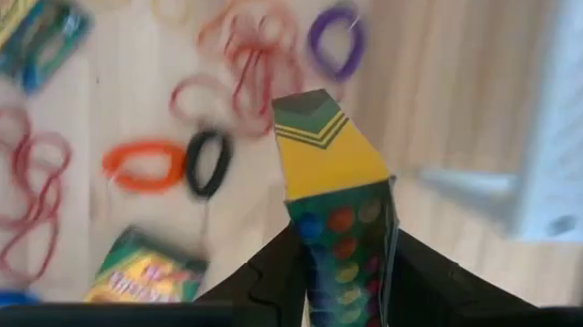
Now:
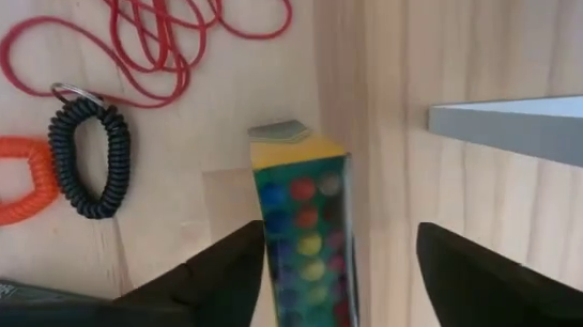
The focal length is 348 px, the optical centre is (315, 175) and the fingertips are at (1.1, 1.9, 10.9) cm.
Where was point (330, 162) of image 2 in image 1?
[371, 188]
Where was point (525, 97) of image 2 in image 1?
[485, 171]
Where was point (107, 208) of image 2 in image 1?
[206, 195]
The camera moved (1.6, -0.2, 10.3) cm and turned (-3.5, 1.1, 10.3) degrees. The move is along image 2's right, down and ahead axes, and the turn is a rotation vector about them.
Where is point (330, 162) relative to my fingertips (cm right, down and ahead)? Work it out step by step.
In image 1: (371, 188)
Lens distortion: too large to triangulate
Estimated depth ≈ 9.2 cm
Right of the camera = (x − centre x) × depth / focal length = (330 − 315) × 9.2 / 348 = 0.4 cm
Down from the camera = (y − centre y) × depth / focal length = (162 − 175) × 9.2 / 348 = -0.3 cm
From the fingertips = (right, down, depth) − fingertips = (0.4, -0.3, 9.2) − (1.1, 1.9, 10.9) = (-0.7, -2.2, -1.7) cm
Would the fingertips close on that exact spot? no
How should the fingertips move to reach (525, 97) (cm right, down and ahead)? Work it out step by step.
In image 1: (485, 171)
Lens distortion: small
Without the rotation = (485, 171) rotated by (3.5, -1.1, -10.3) degrees = (472, 120)
Shift in x = 472 − 525 = -53 px
Pixels from centre = 472 − 315 = 157 px
Depth = (focal length × move right − pixels from centre × move ahead) / shift = (348 × 1.6 − 157 × 10.3) / (-53) = (556.8 − 1617.1) / (-53) = -1060.3 / (-53) = 20.0 cm
Right of the camera ≈ 12.3 cm
Down from the camera ≈ -4.5 cm
From the fingertips = (right, down, depth) − fingertips = (12.3, -4.5, 20.0) − (1.1, 1.9, 10.9) = (11.2, -6.4, 9.1) cm
Would the fingertips close on that exact spot? no
